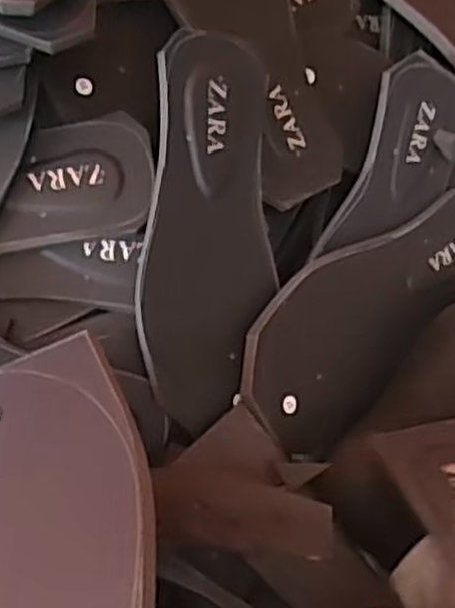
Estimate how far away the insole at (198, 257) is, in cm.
46.5
